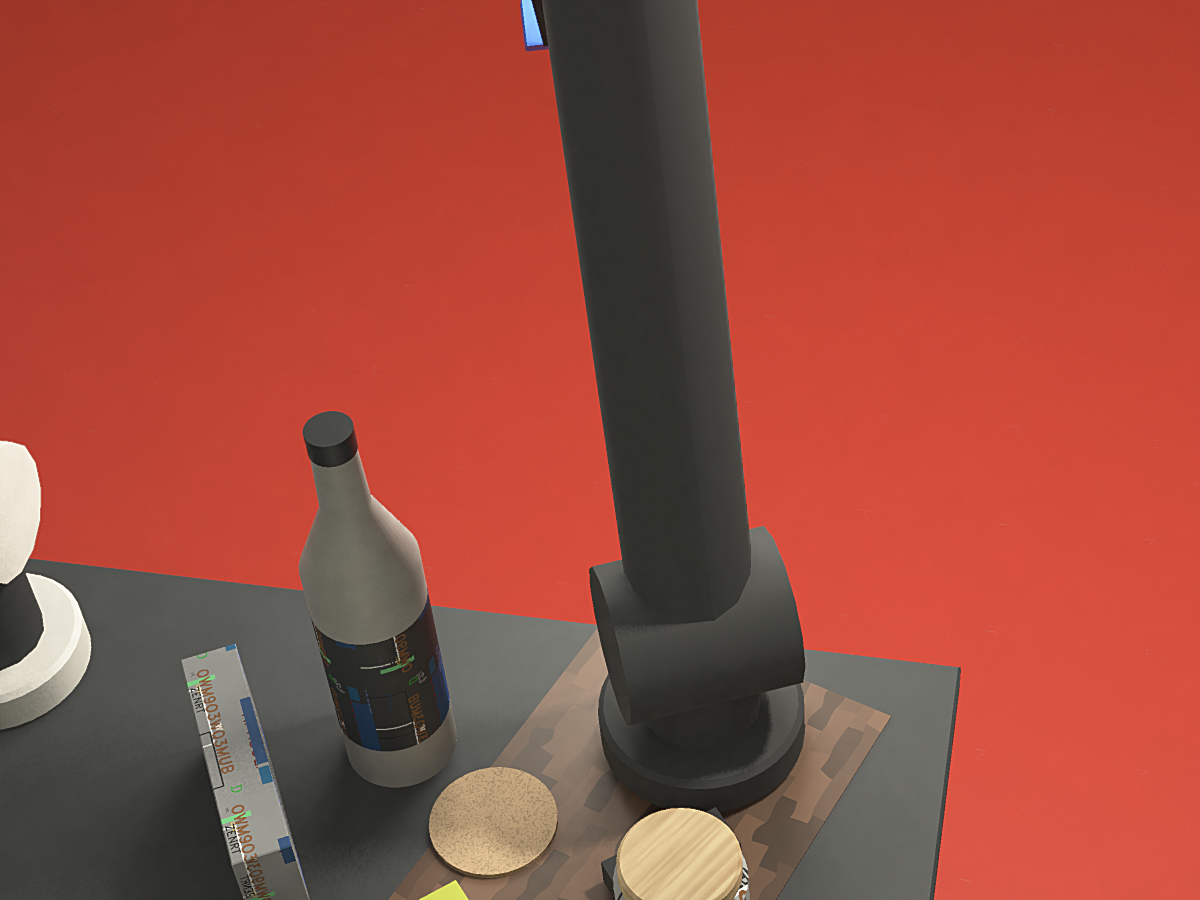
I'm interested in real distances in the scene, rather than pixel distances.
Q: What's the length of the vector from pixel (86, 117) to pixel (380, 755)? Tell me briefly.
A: Going straight from pixel (86, 117) to pixel (380, 755) covers 2.02 m.
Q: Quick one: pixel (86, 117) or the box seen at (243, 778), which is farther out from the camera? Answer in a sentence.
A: In terms of distance to the camera, between the box seen at (243, 778) and pixel (86, 117) the larger belongs to pixel (86, 117).
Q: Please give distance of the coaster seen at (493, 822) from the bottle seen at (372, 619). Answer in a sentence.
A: The distance from the coaster seen at (493, 822) to the bottle seen at (372, 619) is 0.18 m.
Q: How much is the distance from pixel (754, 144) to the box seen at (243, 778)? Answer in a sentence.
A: Measured in 3D, the distance from pixel (754, 144) to the box seen at (243, 778) is 1.85 m.
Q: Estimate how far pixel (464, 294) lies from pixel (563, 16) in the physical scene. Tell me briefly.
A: Straight-line distance, pixel (563, 16) to pixel (464, 294): 1.73 m.
